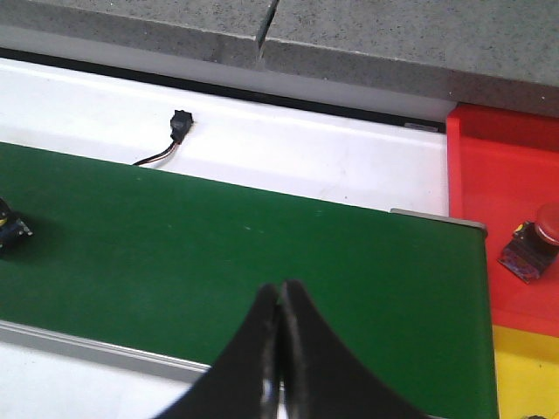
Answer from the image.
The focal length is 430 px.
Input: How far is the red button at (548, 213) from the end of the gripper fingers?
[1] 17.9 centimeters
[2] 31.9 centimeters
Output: 2
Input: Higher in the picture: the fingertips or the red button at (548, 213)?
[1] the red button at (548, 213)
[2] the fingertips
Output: 1
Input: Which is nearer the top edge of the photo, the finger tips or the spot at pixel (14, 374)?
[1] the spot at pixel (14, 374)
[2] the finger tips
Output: 2
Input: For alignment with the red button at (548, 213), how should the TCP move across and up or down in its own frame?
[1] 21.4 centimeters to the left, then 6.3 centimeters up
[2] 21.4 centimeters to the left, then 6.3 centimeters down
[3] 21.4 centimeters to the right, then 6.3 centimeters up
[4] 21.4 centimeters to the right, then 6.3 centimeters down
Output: 4
